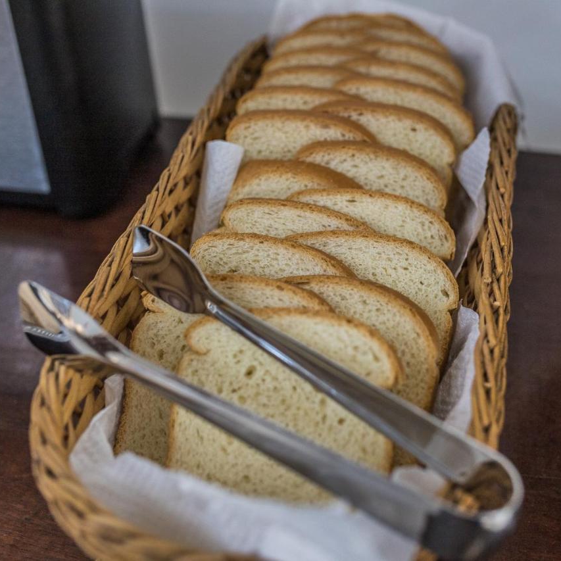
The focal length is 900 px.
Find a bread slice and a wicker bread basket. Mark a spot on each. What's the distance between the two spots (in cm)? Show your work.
Bread slice: at (277, 402), depth ≈ 40.7 cm
Wicker bread basket: at (126, 308), depth ≈ 45.1 cm
Difference in the image plane ≈ 8.7 cm
Depth difference = 45.1 - 40.7 = 4.4 cm
Total distance = √(difference in the image plane² + depth difference²) = √(8.7² + 4.4²) = 9.7 cm
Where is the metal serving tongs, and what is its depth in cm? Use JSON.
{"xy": [282, 444], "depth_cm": 34.2}
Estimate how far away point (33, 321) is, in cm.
39.0
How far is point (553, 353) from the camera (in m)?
0.530
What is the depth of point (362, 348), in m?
0.403
